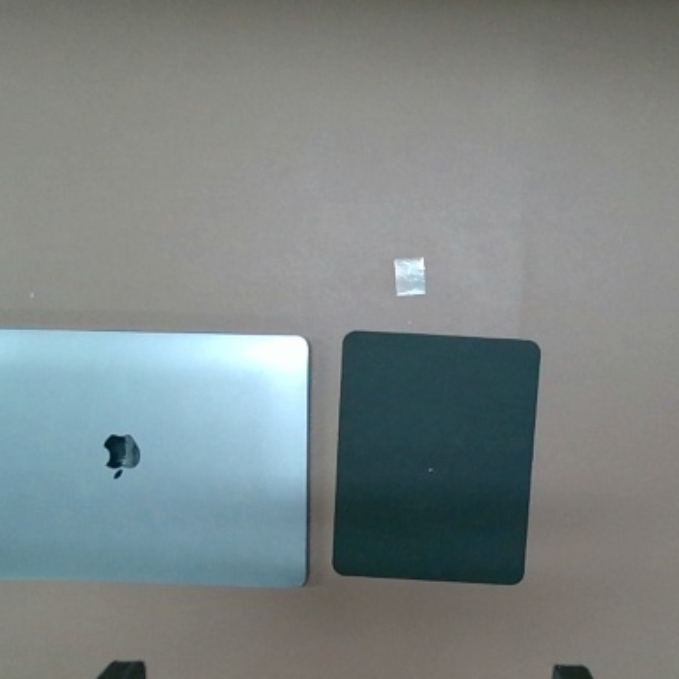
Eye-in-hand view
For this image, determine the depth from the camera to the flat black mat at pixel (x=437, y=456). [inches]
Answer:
22.6
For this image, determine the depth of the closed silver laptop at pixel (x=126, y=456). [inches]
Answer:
22.5
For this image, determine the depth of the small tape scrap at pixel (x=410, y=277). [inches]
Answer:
22.2
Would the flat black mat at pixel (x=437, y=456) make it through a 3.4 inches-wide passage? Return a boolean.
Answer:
false
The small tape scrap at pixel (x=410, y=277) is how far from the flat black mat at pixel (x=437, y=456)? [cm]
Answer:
14.9
